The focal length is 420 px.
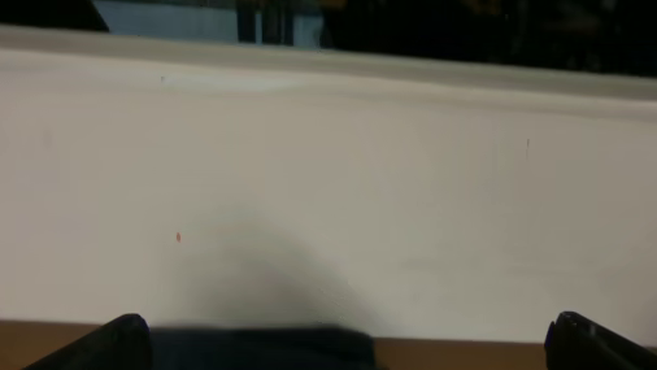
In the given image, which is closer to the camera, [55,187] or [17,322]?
[55,187]

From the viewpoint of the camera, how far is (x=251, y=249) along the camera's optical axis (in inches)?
19.80

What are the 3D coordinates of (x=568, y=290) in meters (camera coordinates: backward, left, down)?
(-0.524, -0.309, 0.136)

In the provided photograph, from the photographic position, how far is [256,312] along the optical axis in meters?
0.564

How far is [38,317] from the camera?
0.584m

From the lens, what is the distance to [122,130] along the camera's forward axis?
41.9 centimetres

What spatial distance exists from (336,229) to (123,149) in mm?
236

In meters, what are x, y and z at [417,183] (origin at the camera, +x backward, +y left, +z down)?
(-0.441, -0.094, -0.001)

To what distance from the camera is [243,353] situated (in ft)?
1.525

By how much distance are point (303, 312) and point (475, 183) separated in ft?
0.926

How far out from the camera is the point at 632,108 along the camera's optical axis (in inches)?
15.10

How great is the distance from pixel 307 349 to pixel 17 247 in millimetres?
363

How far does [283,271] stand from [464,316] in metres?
0.250

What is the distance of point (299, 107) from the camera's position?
398 millimetres

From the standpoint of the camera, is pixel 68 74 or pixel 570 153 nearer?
pixel 68 74

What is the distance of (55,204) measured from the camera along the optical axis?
0.475 meters

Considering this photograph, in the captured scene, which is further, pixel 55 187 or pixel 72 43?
pixel 55 187

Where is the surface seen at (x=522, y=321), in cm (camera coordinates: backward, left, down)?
(-56.0, -26.5, 18.6)

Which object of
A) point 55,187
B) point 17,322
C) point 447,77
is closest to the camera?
point 447,77

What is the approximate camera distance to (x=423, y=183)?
0.441 meters

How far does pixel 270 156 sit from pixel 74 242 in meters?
0.269

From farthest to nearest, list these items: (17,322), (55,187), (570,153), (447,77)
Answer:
(17,322), (55,187), (570,153), (447,77)

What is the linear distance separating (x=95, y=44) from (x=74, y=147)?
0.352 feet
